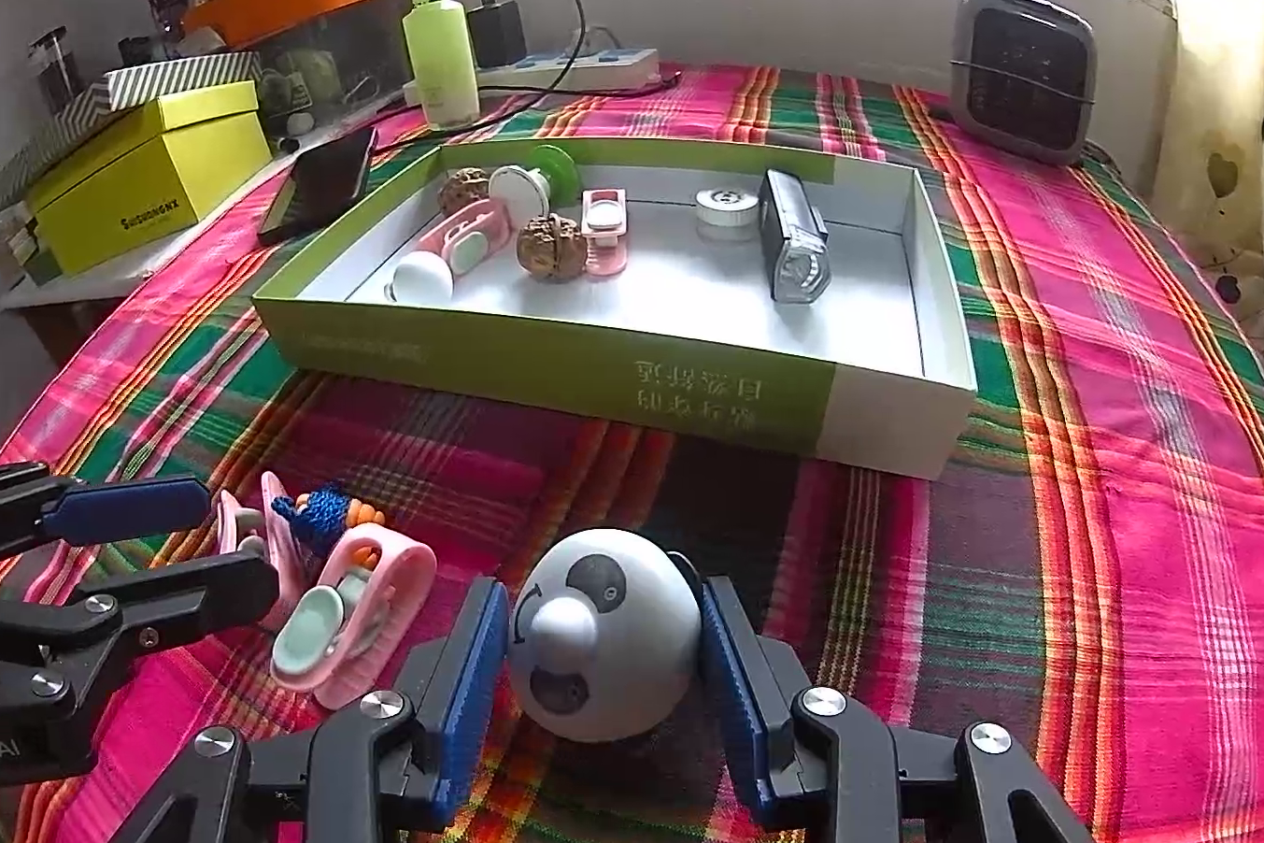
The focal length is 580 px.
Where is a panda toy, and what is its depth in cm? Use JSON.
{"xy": [600, 636], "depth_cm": 10.5}
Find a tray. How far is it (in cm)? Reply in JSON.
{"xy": [880, 421], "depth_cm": 13.6}
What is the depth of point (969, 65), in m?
0.285
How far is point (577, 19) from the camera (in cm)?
54.1
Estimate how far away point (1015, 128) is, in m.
0.294
